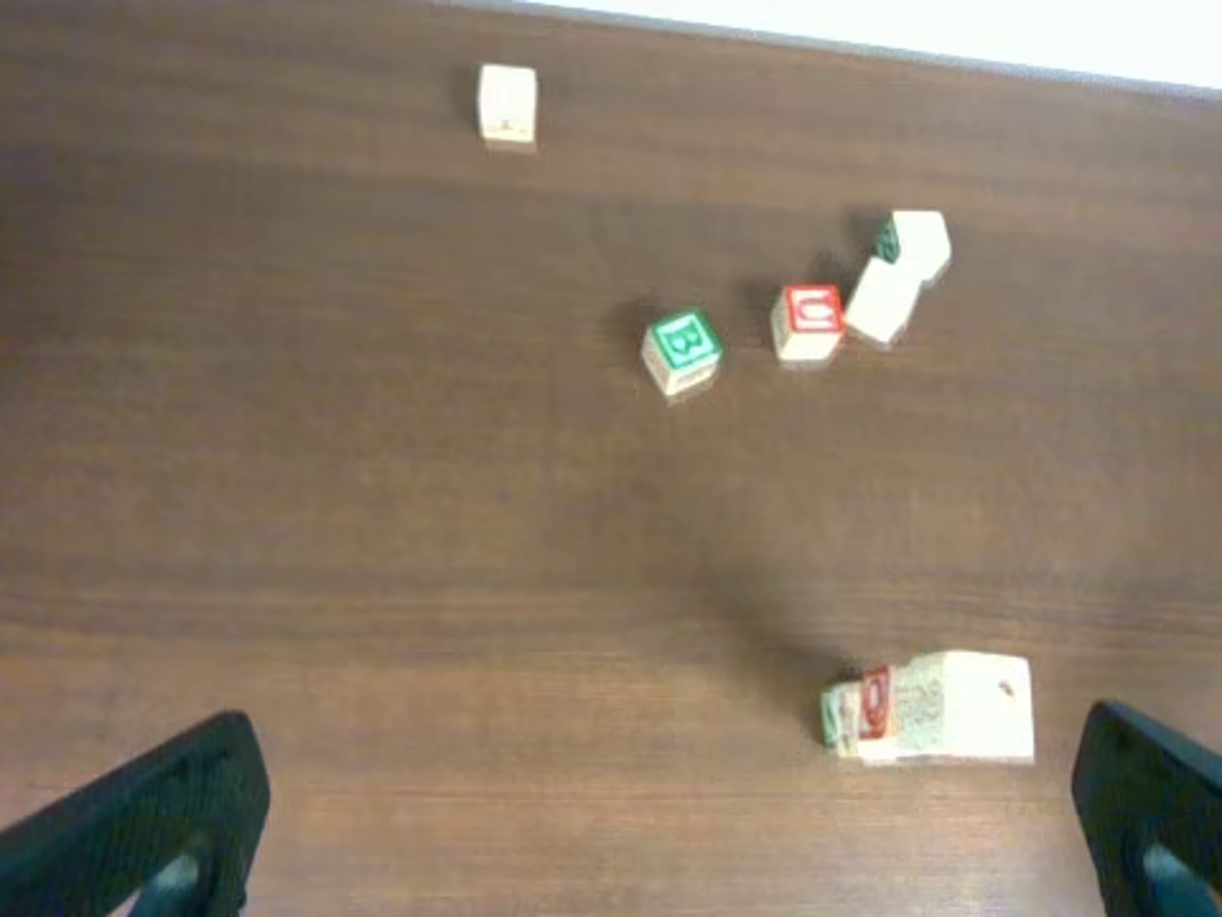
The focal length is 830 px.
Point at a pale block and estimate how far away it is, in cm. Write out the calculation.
Position in the image: (808, 317)
Endpoints: (808, 286), (808, 365)
Apparent size = 365 - 286 = 79 px
True size ≈ 4.5 cm
Depth = focal length · true size / apparent size = 830 · 4.5 / 79 = 47.3 cm
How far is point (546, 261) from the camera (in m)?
0.475
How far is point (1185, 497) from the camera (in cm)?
48.5
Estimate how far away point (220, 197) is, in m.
0.458
